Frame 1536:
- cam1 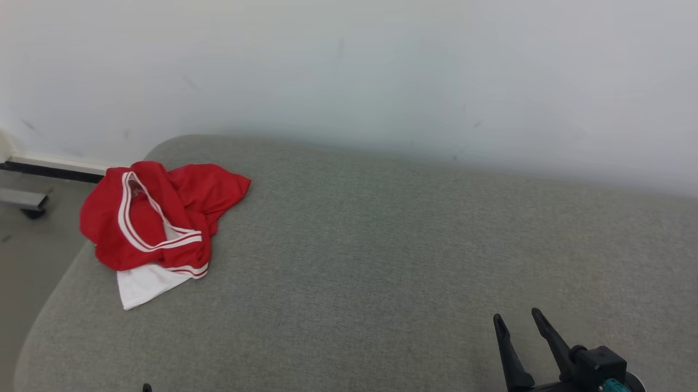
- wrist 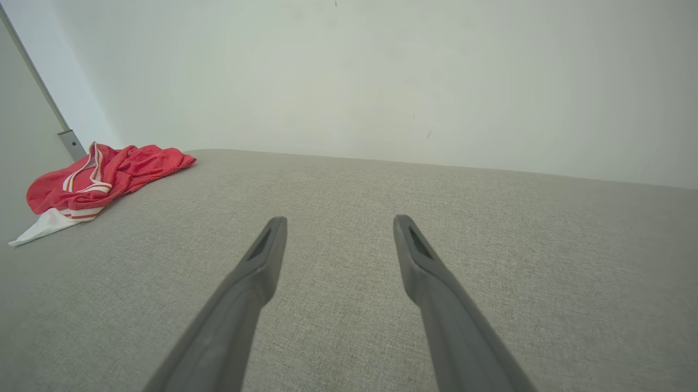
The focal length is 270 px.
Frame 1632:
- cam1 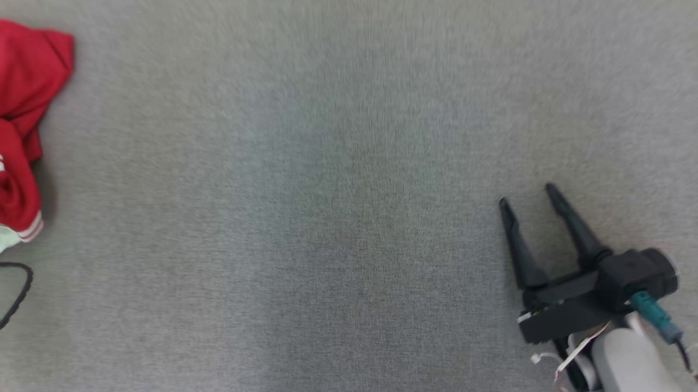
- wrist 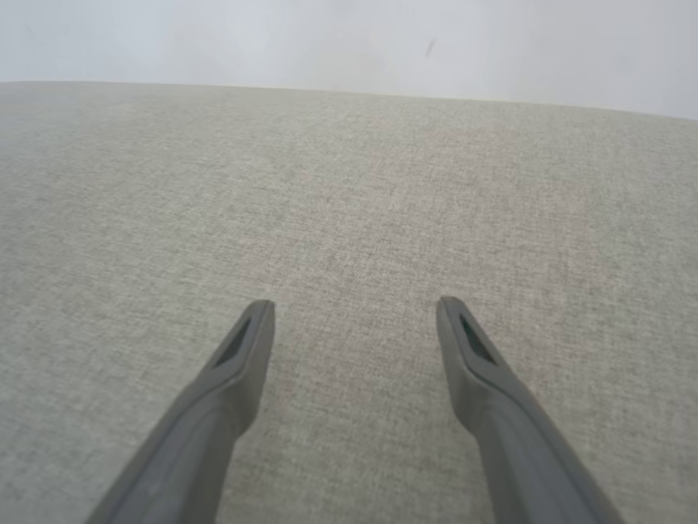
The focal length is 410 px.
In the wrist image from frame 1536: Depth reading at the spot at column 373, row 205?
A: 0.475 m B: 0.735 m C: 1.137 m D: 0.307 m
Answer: D: 0.307 m
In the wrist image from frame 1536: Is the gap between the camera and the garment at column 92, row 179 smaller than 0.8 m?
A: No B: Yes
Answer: B: Yes
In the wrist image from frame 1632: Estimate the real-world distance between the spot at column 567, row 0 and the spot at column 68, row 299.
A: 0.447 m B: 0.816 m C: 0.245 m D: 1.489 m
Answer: A: 0.447 m
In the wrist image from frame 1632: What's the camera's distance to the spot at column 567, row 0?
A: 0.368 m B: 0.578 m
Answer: A: 0.368 m
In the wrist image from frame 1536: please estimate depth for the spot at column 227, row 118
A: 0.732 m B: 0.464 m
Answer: A: 0.732 m
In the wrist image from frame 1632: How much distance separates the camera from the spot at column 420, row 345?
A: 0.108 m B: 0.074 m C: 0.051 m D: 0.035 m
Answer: A: 0.108 m
